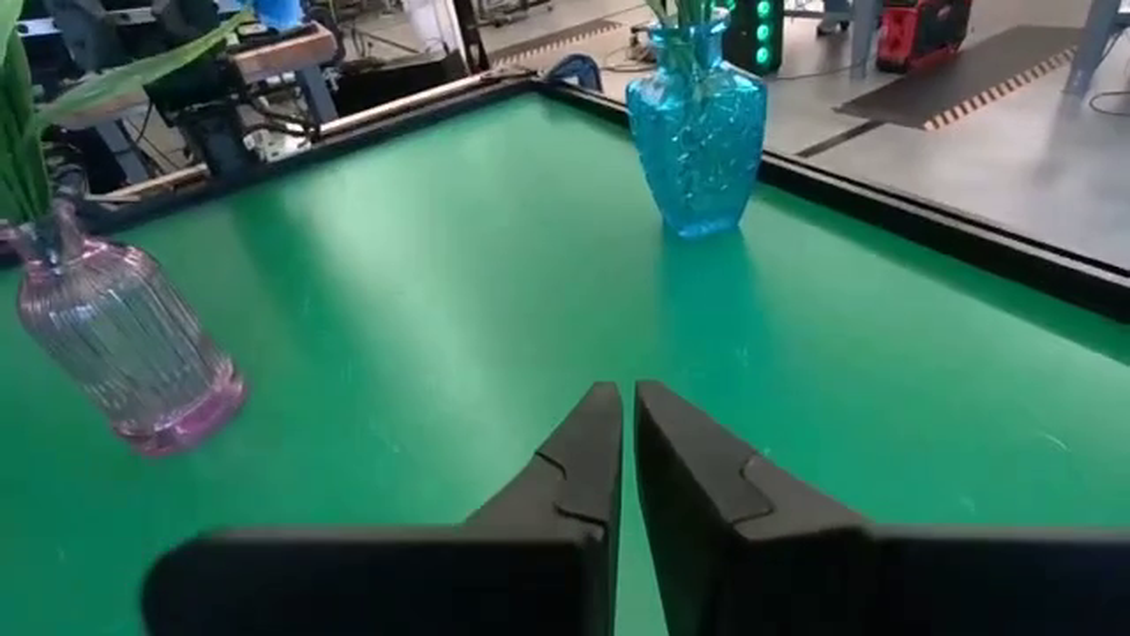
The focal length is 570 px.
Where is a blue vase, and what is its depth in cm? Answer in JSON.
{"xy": [696, 105], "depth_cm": 33.4}
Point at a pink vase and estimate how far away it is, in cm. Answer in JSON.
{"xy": [108, 317], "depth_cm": 26.3}
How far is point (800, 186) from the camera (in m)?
0.401
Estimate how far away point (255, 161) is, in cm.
65.8
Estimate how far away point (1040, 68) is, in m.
2.661
